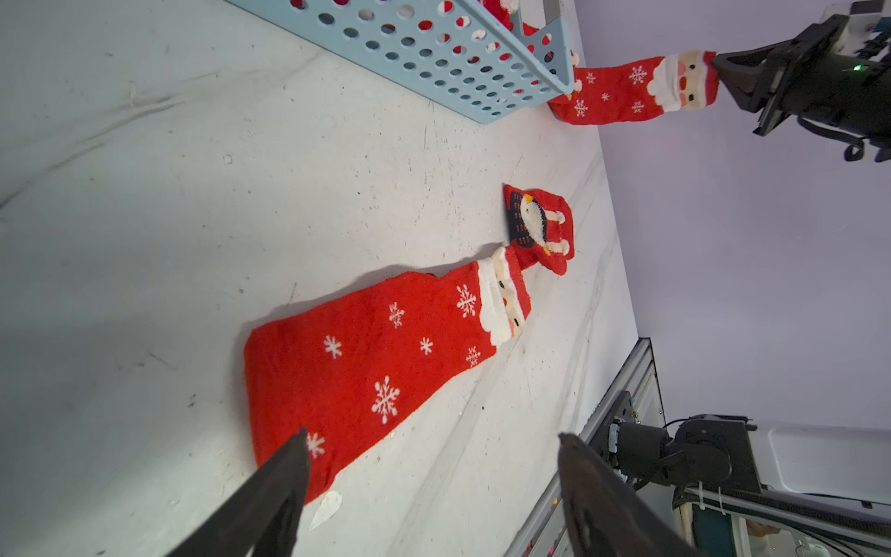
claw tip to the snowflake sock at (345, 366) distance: 9.1 cm
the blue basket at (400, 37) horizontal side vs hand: Left
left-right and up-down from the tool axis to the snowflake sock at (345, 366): 5.1 cm left; 3.1 cm down
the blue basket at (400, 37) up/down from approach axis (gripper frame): 12.2 cm up
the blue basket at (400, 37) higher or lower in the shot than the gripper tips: Higher
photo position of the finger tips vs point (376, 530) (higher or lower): Higher
